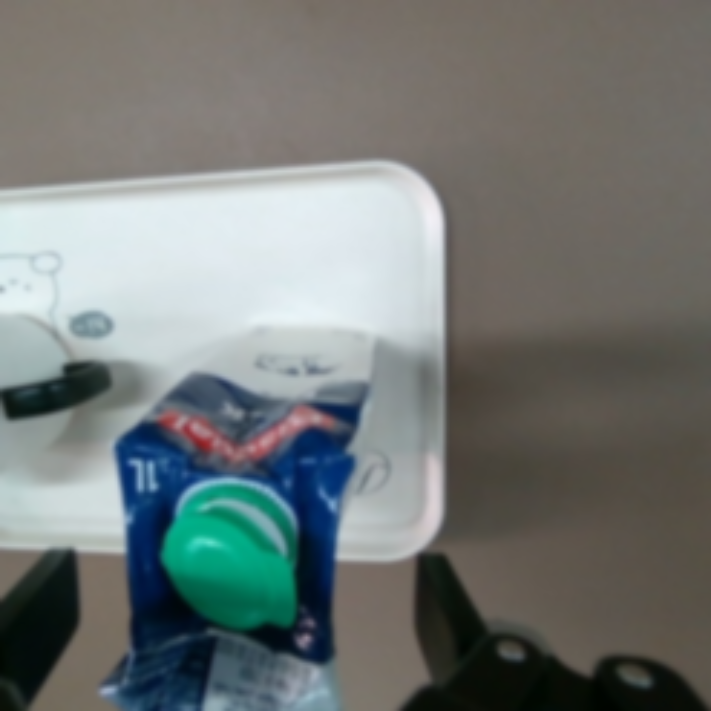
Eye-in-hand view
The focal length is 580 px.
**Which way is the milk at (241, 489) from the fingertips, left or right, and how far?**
1 mm left

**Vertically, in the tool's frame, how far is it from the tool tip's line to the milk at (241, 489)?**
30 mm up

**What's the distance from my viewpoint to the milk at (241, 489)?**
139 mm

